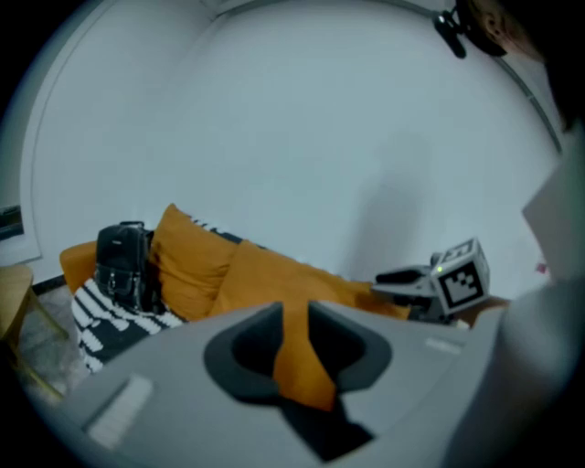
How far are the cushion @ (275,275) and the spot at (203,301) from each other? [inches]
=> 12.6 in
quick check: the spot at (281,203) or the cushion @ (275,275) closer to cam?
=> the cushion @ (275,275)
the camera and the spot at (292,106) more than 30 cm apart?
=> yep
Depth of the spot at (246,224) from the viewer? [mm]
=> 567 mm
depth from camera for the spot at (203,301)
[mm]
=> 413 mm
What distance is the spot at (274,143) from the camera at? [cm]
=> 48.2 cm
